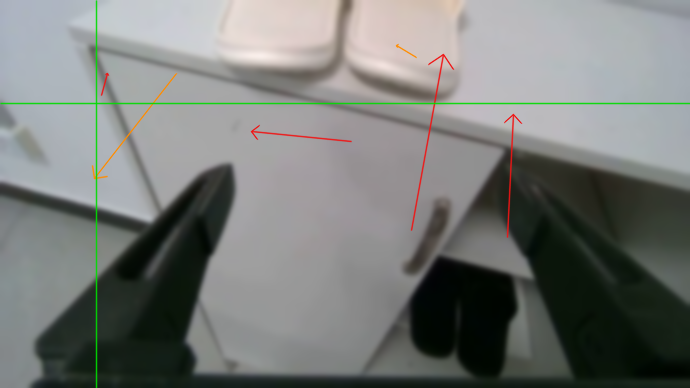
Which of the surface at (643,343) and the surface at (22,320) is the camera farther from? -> the surface at (22,320)
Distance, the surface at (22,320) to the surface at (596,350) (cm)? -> approx. 105.3 centimeters
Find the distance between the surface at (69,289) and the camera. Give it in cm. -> approx. 81.5 centimeters
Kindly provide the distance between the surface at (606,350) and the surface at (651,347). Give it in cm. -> approx. 1.2 centimeters
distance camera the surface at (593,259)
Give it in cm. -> approx. 8.1 centimeters
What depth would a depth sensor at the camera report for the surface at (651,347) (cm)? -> approx. 6.2 centimeters
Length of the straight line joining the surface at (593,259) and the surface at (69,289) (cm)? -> approx. 103.4 centimeters
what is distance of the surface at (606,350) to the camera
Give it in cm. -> approx. 7.3 centimeters
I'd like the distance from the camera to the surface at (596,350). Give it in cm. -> approx. 7.7 centimeters
